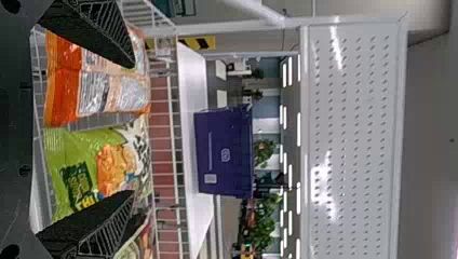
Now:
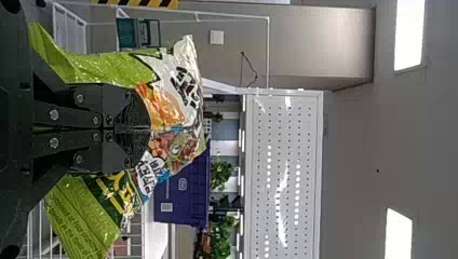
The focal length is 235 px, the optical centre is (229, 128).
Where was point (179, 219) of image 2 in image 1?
[224, 190]
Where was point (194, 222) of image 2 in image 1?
[240, 193]
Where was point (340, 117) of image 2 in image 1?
hidden
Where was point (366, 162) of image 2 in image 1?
[435, 131]
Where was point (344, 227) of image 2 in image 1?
[403, 204]
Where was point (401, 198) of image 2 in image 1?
out of view
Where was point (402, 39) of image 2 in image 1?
out of view
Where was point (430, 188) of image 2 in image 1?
out of view
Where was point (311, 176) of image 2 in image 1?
[388, 129]
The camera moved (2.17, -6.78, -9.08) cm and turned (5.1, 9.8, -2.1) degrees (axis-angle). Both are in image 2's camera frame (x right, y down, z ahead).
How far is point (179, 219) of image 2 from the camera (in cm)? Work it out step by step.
Match in image 1: (224, 190)
Lens distortion: small
With the camera's turn undone = (224, 190) rotated by (-5.1, -9.8, 2.1) degrees = (180, 213)
Disparity in y = 213 - 219 = -6 px, too small to triangulate
Depth ≈ 142.0 cm
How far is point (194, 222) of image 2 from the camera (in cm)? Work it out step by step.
Match in image 1: (240, 193)
Lens distortion: small
With the camera's turn undone = (240, 193) rotated by (-5.1, -9.8, 2.1) degrees = (196, 216)
Disparity in y = 216 - 222 = -6 px, too small to triangulate
Depth ≈ 141.5 cm
